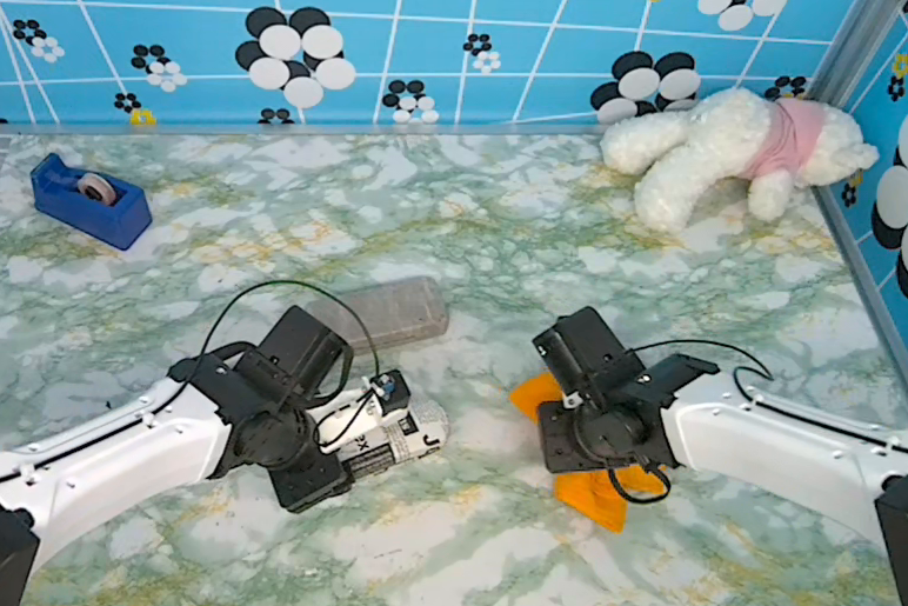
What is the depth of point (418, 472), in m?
0.92
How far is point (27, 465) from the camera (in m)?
0.48
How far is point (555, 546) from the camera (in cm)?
86.8
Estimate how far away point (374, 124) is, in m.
1.27
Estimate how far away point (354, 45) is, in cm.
117.9
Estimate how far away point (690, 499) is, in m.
0.90
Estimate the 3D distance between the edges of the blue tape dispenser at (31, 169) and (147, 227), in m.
0.16
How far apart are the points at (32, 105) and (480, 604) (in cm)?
88.5
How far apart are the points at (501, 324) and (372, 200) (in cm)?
24.2
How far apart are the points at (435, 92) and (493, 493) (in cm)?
56.4
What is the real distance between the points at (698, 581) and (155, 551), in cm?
53.3
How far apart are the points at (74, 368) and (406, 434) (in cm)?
40.0
